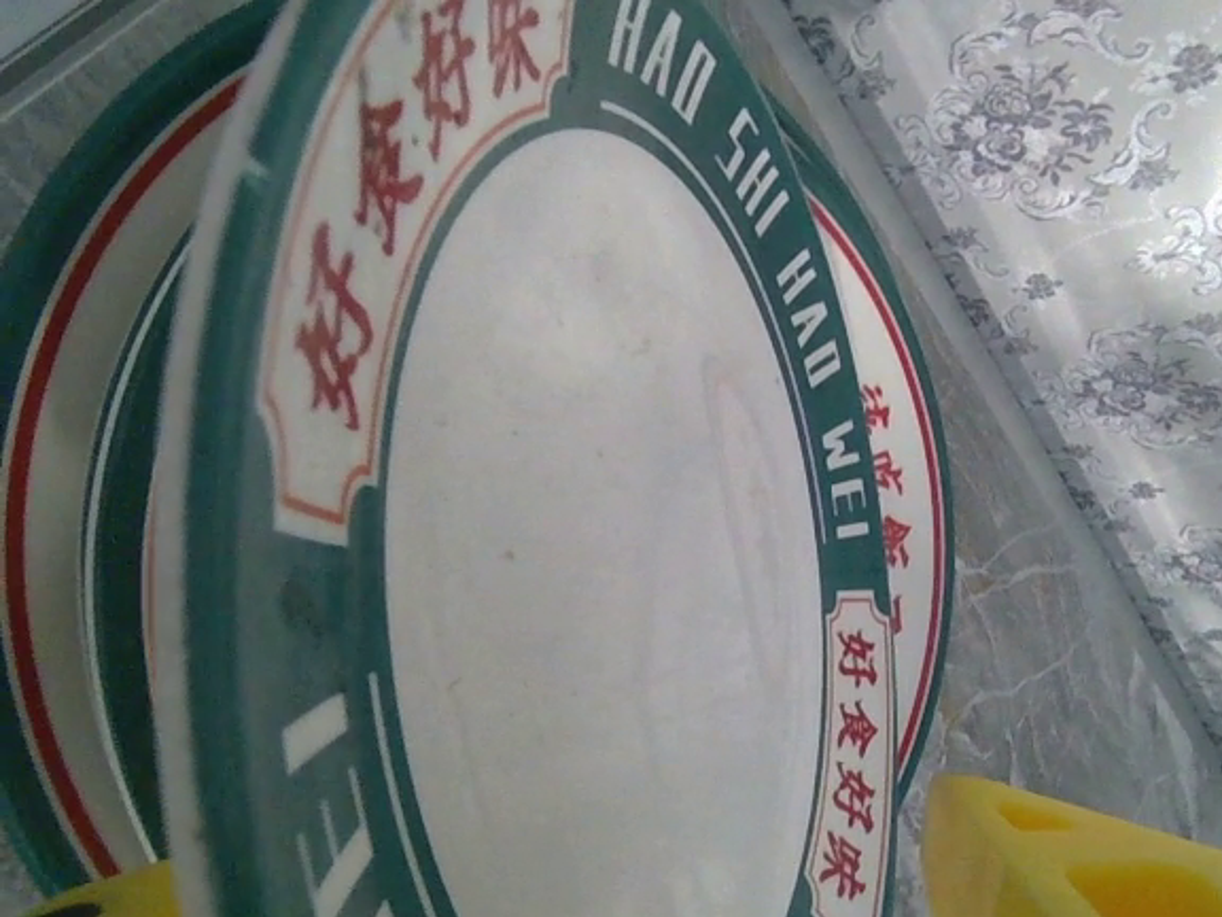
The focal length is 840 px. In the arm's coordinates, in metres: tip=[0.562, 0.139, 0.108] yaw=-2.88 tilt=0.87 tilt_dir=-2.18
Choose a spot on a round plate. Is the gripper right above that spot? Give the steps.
Round plate: at (92, 245)
Going straight down, the gripper lands at: (482, 748)
Error right in the image ≈ -0.053 m
Error up in the image ≈ 0.068 m
Image right, in the arm's axes = (cos(yaw), sin(yaw)) = (cos(-2.88), sin(-2.88)) = (-0.966, -0.259)
Image up, in the arm's axes = (-sin(yaw), cos(yaw)) = (0.259, -0.966)
Move = error right × image right + error up × image up = -0.053 × (-0.966, -0.259) + 0.068 × (0.259, -0.966) = (0.069, -0.052) m
New position = tip + move = (0.562, 0.139) + (0.069, -0.052) = (0.631, 0.087) m
Distance to move = √(0.069² + (-0.052)²) = 0.086 m
Lined up (within 0.02 m)? 0.086 ≥ 0.02, so no
